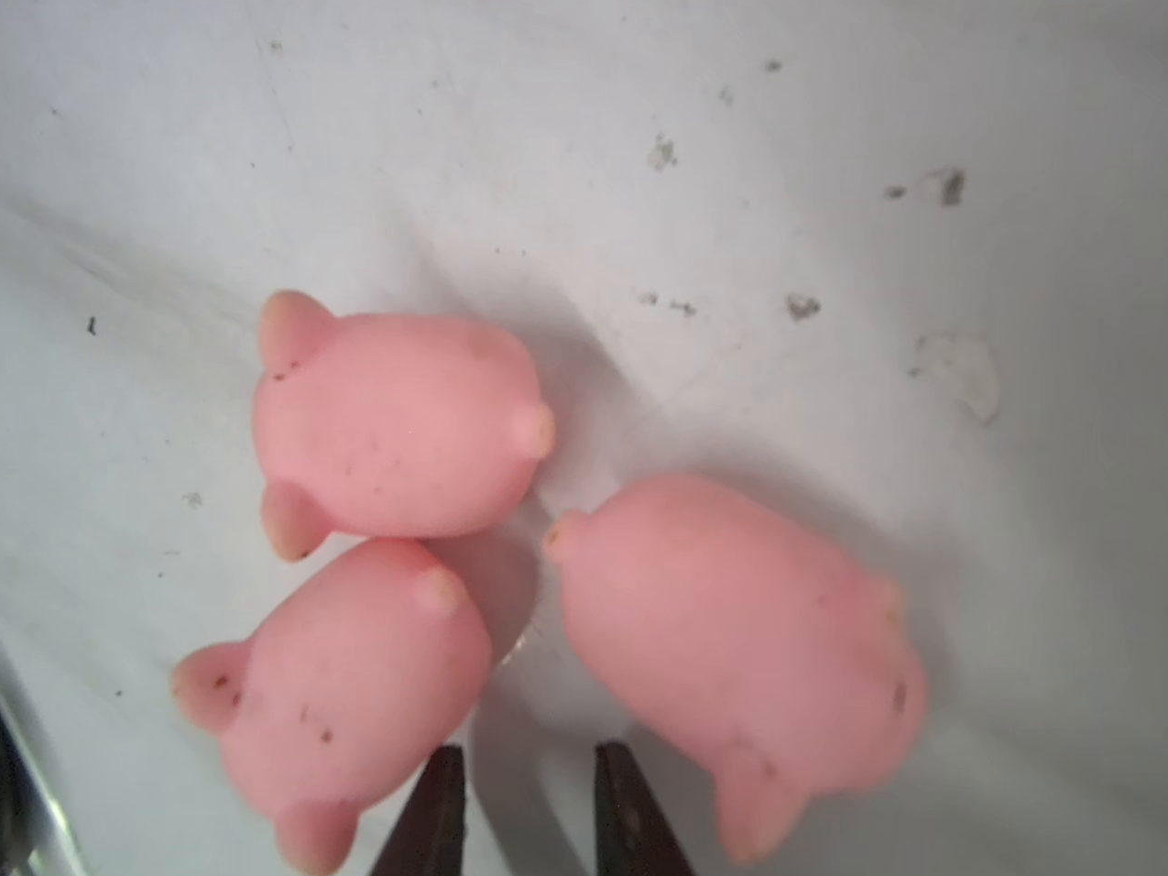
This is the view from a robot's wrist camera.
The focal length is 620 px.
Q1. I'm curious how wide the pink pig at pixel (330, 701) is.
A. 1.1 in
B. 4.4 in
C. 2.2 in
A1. A.

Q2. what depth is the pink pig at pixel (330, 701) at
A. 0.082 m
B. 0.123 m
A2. A.

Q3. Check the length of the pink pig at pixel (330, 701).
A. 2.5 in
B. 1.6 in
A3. B.

